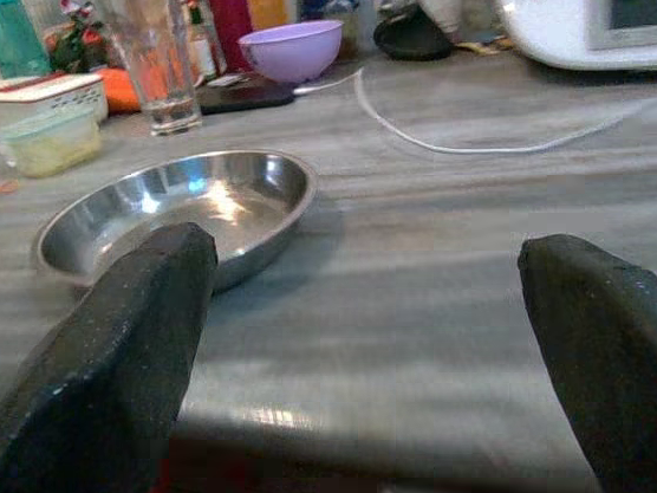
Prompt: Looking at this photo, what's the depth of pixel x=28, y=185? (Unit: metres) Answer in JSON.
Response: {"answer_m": 0.449}

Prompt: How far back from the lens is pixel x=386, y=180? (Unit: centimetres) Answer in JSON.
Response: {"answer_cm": 33.3}

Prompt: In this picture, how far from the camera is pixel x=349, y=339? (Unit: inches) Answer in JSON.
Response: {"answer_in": 8.1}

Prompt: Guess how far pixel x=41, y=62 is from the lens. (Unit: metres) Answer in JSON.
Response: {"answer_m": 0.755}

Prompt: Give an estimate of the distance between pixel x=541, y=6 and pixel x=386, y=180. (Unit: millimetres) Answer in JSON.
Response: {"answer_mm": 275}

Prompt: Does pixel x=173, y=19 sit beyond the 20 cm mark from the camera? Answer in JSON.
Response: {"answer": true}

